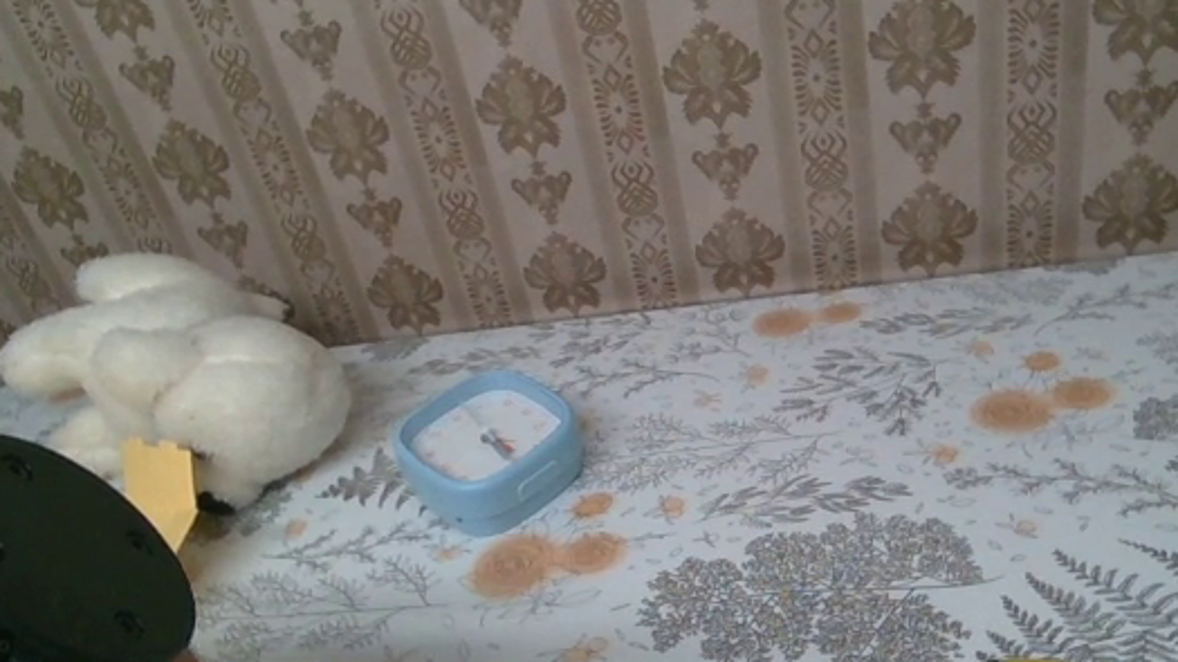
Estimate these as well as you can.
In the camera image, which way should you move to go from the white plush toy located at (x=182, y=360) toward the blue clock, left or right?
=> right
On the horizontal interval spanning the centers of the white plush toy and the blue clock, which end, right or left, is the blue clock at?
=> right
